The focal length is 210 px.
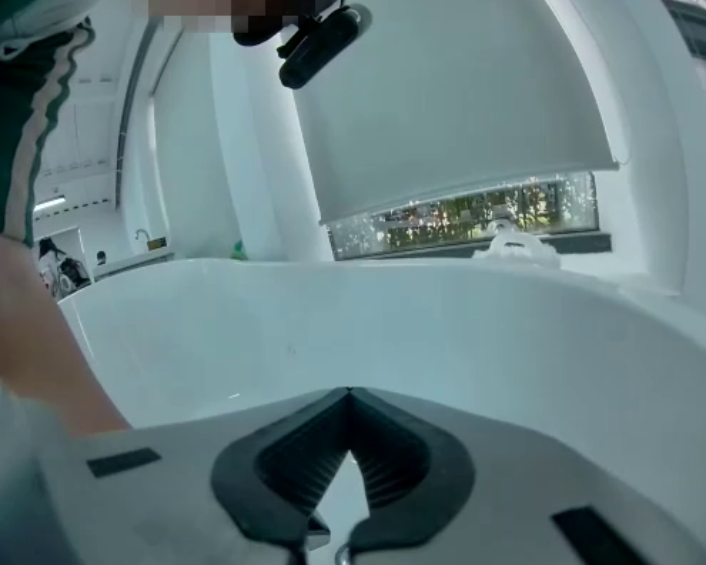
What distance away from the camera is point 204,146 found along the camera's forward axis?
30.32 inches

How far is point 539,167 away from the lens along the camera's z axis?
0.297 meters

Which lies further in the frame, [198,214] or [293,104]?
[198,214]

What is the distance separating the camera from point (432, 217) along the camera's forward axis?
2.291 ft

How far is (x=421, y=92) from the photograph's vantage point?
1.190ft

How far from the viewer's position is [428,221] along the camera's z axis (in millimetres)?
707

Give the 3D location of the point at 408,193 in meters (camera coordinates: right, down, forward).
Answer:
(0.124, -0.199, 0.451)

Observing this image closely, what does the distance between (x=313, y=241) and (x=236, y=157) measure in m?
0.313

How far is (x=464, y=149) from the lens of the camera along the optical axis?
0.363m

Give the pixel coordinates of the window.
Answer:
(468, 213)

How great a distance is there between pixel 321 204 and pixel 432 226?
1.274 ft

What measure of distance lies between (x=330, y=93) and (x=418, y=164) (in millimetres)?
326

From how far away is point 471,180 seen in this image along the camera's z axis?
1.223ft

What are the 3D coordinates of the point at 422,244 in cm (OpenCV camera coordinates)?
(25.0, -13.4, 74.3)

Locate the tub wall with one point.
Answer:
(498, 334)

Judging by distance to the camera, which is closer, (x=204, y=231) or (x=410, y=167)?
(x=410, y=167)

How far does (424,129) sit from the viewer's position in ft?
1.273

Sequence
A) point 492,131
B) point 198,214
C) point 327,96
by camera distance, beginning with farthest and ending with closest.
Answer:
1. point 198,214
2. point 327,96
3. point 492,131

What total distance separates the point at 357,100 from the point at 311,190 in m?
0.274
